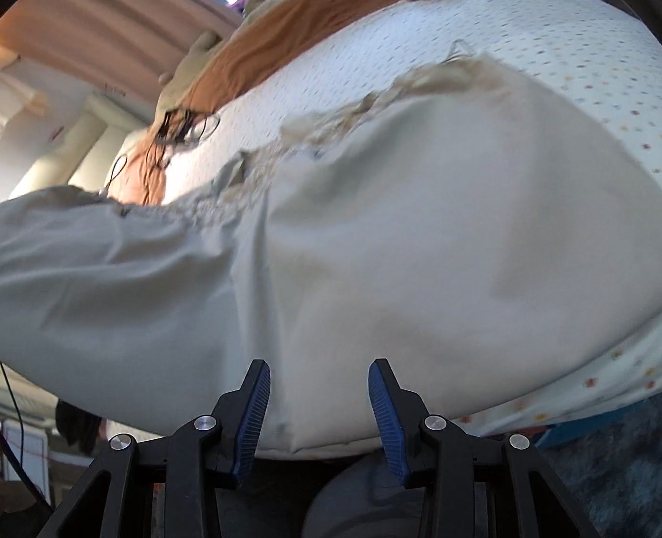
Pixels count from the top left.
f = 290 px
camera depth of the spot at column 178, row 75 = 100.4 cm.
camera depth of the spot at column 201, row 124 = 77.3 cm.
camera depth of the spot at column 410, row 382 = 15.1 cm.
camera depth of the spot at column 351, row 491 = 13.4 cm.
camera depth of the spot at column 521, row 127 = 18.2 cm.
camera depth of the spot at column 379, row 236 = 21.0 cm.
